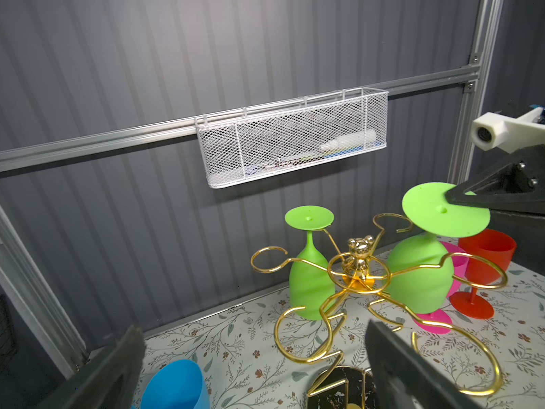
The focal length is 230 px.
| the blue cup alignment move from the gripper's centerline | 118 mm to the left; 306 mm down |
| the blue cup depth estimate | 351 mm |
